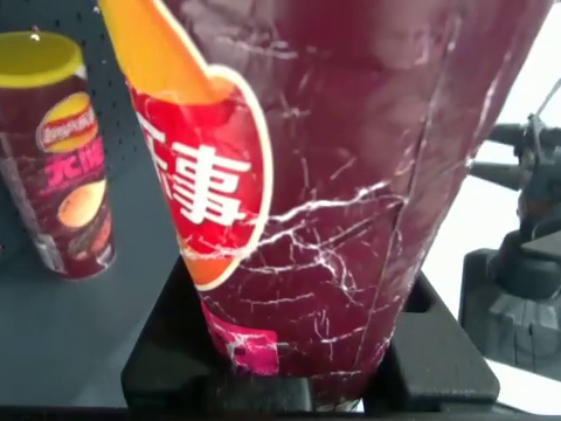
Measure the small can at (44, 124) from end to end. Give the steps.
True span: about 21.0 cm
Edge pixels: (8, 32), (103, 269)
Apparent span = sqrt((103 - 8)^2 + (269 - 32)^2) = 255 px
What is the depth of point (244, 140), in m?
0.043
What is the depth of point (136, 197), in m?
0.466
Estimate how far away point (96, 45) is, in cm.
37.6
